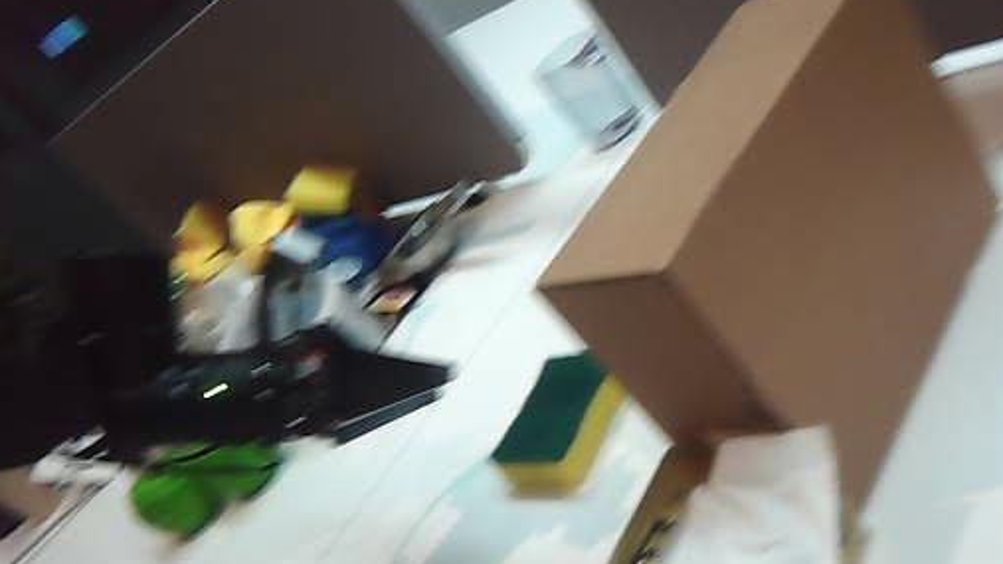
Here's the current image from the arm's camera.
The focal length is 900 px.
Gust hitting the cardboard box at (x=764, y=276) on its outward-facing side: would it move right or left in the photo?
left
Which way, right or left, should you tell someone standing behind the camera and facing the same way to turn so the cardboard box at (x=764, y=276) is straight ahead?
right
